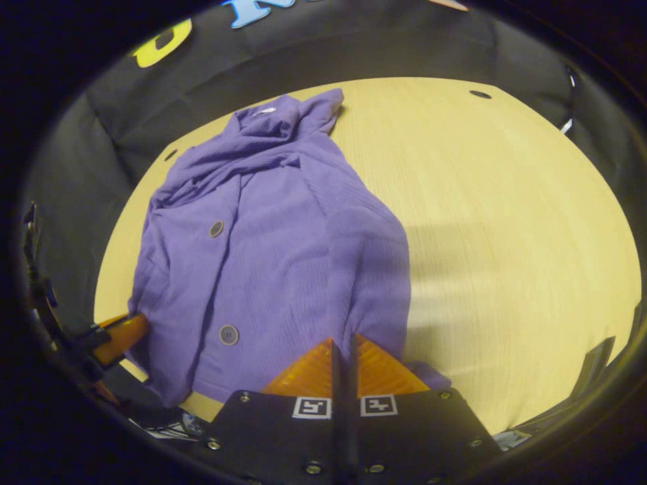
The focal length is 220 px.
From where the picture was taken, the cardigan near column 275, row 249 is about 7.8 inches away.
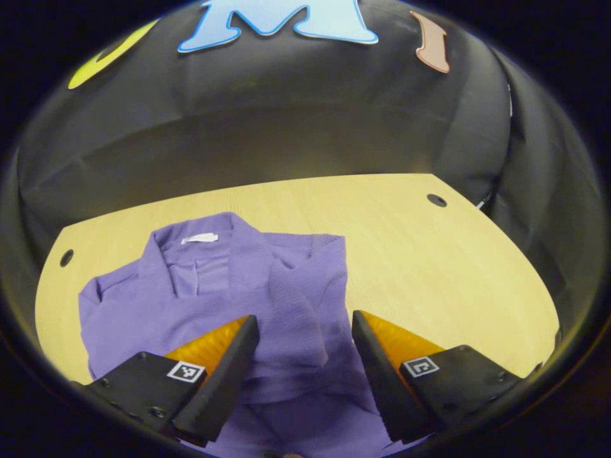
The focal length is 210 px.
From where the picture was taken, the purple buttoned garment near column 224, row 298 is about 7.4 inches away.
